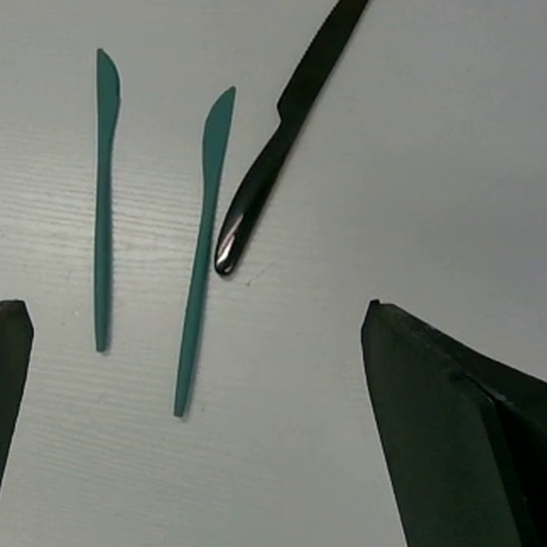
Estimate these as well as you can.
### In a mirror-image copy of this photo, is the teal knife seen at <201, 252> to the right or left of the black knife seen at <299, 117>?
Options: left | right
right

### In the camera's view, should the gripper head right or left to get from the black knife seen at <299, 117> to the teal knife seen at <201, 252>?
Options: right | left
left

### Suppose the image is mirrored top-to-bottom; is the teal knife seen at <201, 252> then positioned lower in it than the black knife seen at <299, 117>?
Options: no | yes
no

